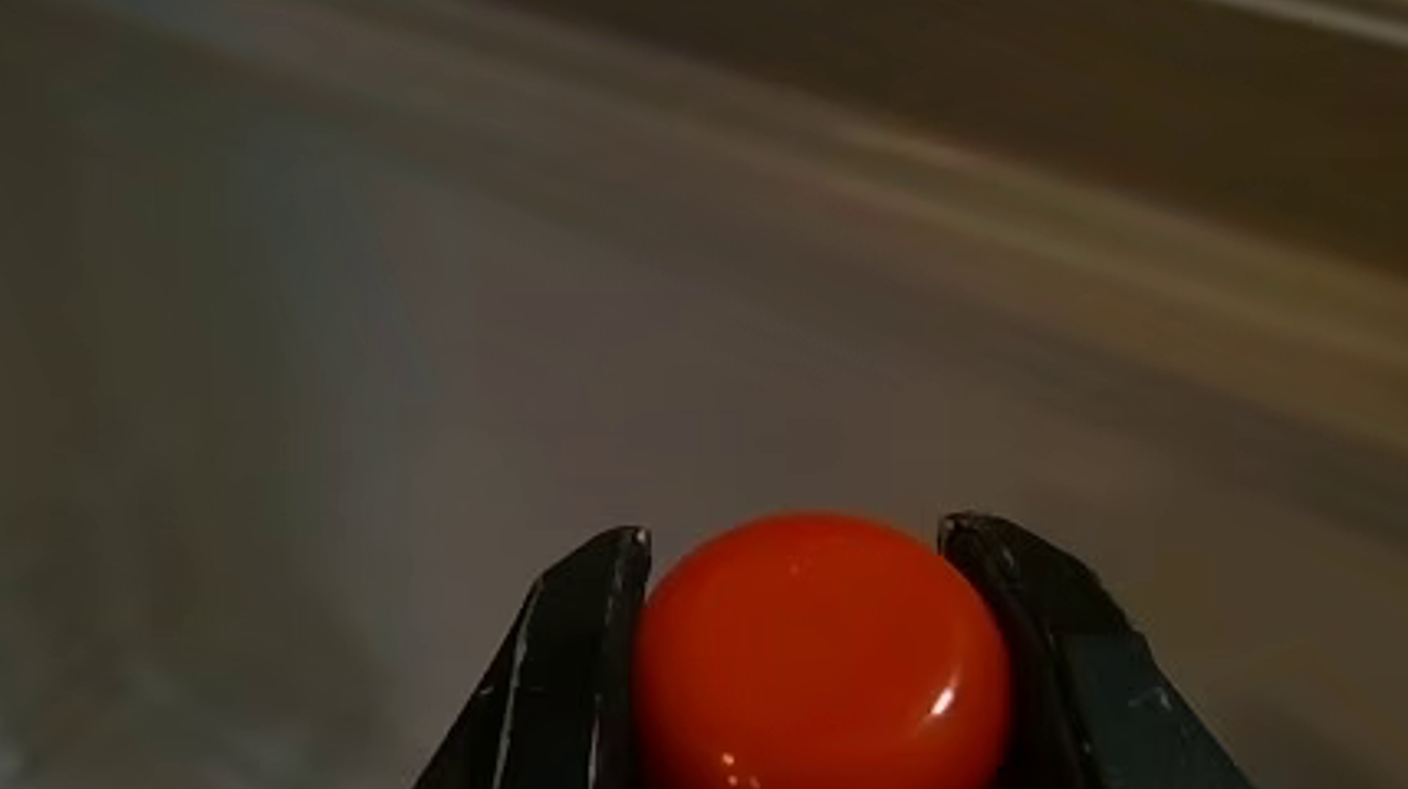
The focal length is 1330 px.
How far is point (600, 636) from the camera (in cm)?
8.5
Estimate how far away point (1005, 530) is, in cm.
9.4
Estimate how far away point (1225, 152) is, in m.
0.149
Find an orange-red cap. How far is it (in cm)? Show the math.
Pixel: (824, 672)
Edge pixels: (639, 761), (998, 761)
Apparent span = 998 - 639 = 359 px
Real span ≈ 2.2 cm
Depth = focal length * real span / apparent span = 1330 * 2.2 / 359 = 8.2 cm
